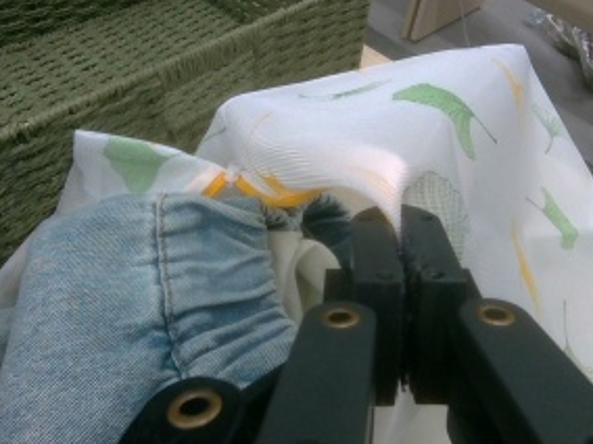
Q1. Find the distance between the basket @ (65, 65) and the camera. I need it in cm.
A1. Around 45.8 cm

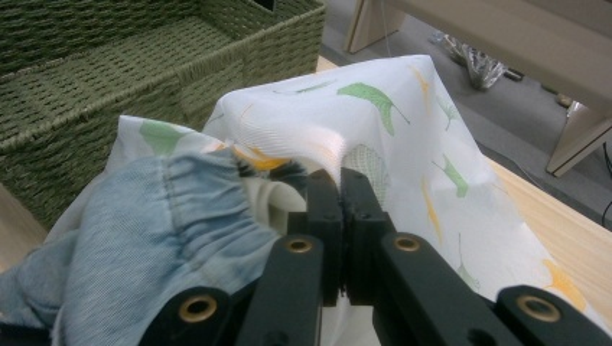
Q2. Find the distance between the jeans @ (159, 216) and the camera. I need it in cm.
A2. Around 11.0 cm

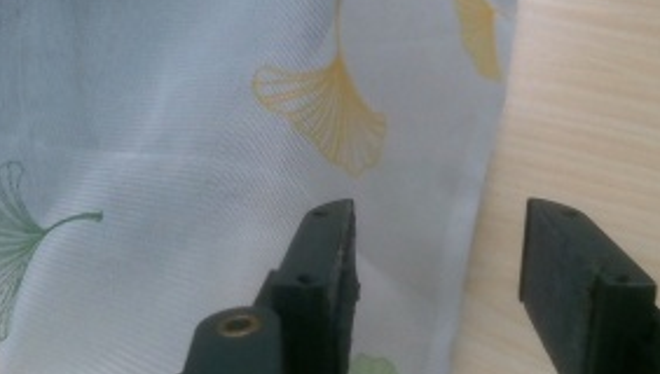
Q3. Find the distance between point (654, 204) and the camera. I need it in cm.
A3. Around 22.7 cm

